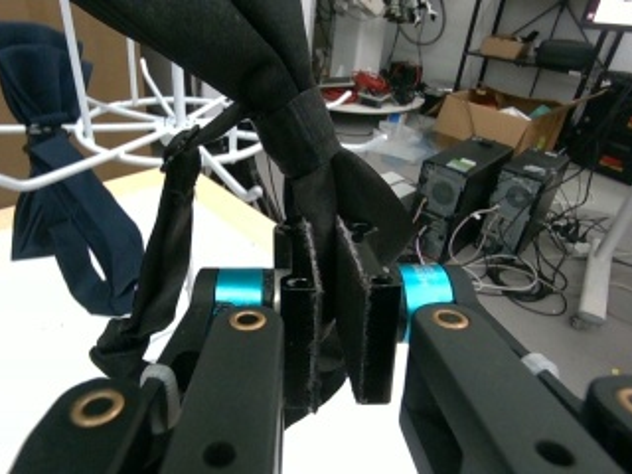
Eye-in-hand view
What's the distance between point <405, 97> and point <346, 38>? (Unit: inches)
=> 21.6 in
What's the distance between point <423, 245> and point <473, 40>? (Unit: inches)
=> 78.9 in
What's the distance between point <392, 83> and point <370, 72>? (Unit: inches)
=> 6.5 in
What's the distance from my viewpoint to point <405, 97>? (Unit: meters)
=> 2.916 m
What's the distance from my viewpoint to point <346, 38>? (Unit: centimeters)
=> 282.2 cm
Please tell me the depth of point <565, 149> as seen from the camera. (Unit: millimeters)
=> 2509 mm
